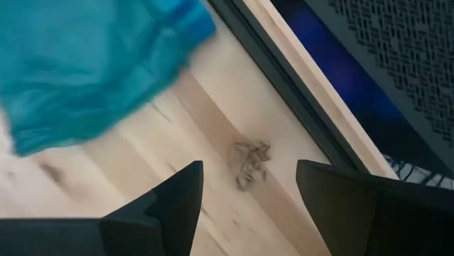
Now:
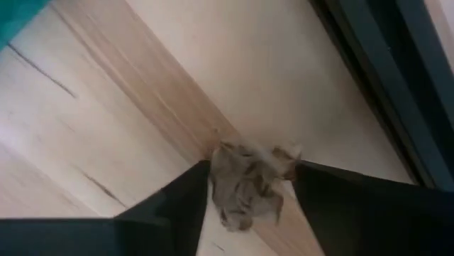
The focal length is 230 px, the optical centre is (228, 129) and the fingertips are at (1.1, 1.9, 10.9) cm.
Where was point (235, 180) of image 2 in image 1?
[242, 162]
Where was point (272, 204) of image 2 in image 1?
[261, 174]
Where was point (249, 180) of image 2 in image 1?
[249, 162]
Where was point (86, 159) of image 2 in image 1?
[169, 155]
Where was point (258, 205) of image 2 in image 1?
[255, 175]
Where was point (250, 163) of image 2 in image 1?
[250, 154]
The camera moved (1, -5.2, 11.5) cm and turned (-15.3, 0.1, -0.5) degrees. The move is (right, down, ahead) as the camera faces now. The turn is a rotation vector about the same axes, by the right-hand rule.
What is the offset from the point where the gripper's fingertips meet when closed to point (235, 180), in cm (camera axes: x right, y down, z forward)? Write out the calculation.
Match in image 1: (242, 162)
Lens distortion: small
Without the rotation = (242, 162) rotated by (15.3, -0.1, 0.5) degrees = (242, 100)
Shift in y = 100 − 180 = -80 px
Pixels from centre = 100 − 129 = -29 px
Depth = (focal length × move down − pixels from centre × move ahead) / shift = (230 × (-5.2) − (-29) × 11.5) / (-80) = (-1196 − (-333.5)) / (-80) = -862.5 / (-80) = 10.8 cm
Right of the camera = (x − centre x) × depth / focal length = (235 − 228) × 10.8 / 230 = 0.3 cm
Down from the camera = (y − centre y) × depth / focal length = (180 − 129) × 10.8 / 230 = 2.4 cm
From the fingertips = (right, down, depth) − fingertips = (0.3, 2.4, 10.8) − (1.1, 1.9, 10.9) = (-0.8, 0.5, -0.1) cm
Between the fingers? yes
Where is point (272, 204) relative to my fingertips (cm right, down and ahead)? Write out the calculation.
Match in image 1: (261, 174)
Lens distortion: small
Without the rotation = (261, 174) rotated by (15.3, -0.1, 0.5) degrees = (260, 112)
Shift in y = 112 − 204 = -92 px
Pixels from centre = 112 − 129 = -17 px
Depth = (focal length × move down − pixels from centre × move ahead) / shift = (230 × (-5.2) − (-17) × 11.5) / (-92) = (-1196 − (-195.5)) / (-92) = -1000.5 / (-92) = 10.9 cm
Right of the camera = (x − centre x) × depth / focal length = (272 − 228) × 10.9 / 230 = 2.1 cm
Down from the camera = (y − centre y) × depth / focal length = (204 − 129) × 10.9 / 230 = 3.6 cm
From the fingertips = (right, down, depth) − fingertips = (2.1, 3.6, 10.9) − (1.1, 1.9, 10.9) = (1.0, 1.7, 0.0) cm
Between the fingers? maybe
